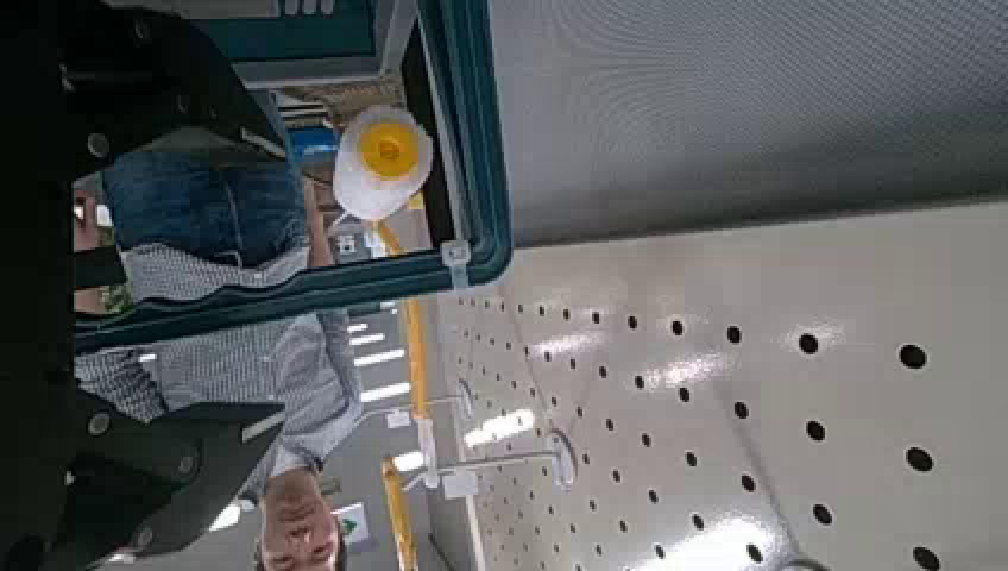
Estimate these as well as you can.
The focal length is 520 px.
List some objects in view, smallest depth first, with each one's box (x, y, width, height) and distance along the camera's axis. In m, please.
- white pegboard panel: [440, 205, 568, 366]; 0.163 m
- white bottle yellow cap: [333, 105, 100, 116]; 0.243 m

